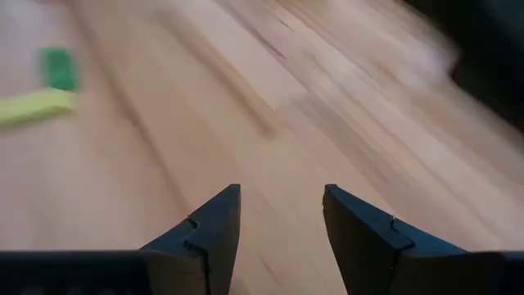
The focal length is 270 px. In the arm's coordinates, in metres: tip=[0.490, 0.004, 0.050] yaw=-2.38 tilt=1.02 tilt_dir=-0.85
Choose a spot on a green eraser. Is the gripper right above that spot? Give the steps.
Green eraser: at (57, 61)
Going straight down, the gripper lands at: (271, 242)
Gap right in the image ≈ -0.175 m
Gap up in the image ≈ 0.137 m
Image right, in the arm's axes = (cos(yaw), sin(yaw)) = (cos(-2.38), sin(-2.38)) = (-0.724, -0.690)
Image up, in the arm's axes = (-sin(yaw), cos(yaw)) = (0.690, -0.724)
Move = gap right * image right + gap up * image up = -0.175 * (-0.724, -0.690) + 0.137 * (0.690, -0.724) = (0.221, 0.022) m
New position = tip + move = (0.490, 0.004) + (0.221, 0.022) = (0.711, 0.026) m
Length of the move = sqrt(0.221^2 + 0.022^2) = 0.222 m
Lined up (within 0.02 m)? 0.222 >= 0.02, so no
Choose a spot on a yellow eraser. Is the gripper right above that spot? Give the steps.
Yellow eraser: at (37, 106)
Going straight down, the gripper lands at: (271, 242)
Gap right in the image ≈ -0.166 m
Gap up in the image ≈ 0.085 m
Image right, in the arm's axes = (cos(yaw), sin(yaw)) = (cos(-2.38), sin(-2.38)) = (-0.724, -0.690)
Image up, in the arm's axes = (-sin(yaw), cos(yaw)) = (0.690, -0.724)
Move = gap right * image right + gap up * image up = -0.166 * (-0.724, -0.690) + 0.085 * (0.690, -0.724) = (0.179, 0.053) m
New position = tip + move = (0.490, 0.004) + (0.179, 0.053) = (0.669, 0.057) m
Length of the move = sqrt(0.179^2 + 0.053^2) = 0.187 m
Lined up (within 0.02 m)? 0.187 >= 0.02, so no
